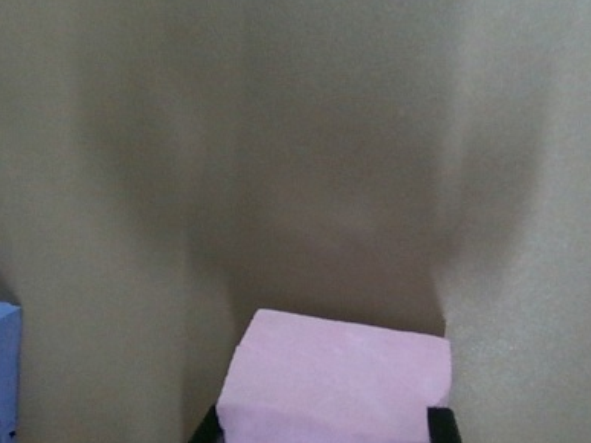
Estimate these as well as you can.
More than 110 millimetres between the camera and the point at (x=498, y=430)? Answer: yep
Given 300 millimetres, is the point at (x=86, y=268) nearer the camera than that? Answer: yep
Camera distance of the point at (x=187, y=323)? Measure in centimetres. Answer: The point at (x=187, y=323) sits about 21.1 centimetres away.
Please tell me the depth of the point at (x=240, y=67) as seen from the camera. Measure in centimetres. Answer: The depth is 18.8 centimetres.
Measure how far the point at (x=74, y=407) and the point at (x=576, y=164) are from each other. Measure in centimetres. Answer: Best guess: 19.6 centimetres.
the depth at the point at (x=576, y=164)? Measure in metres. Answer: About 0.171 metres.
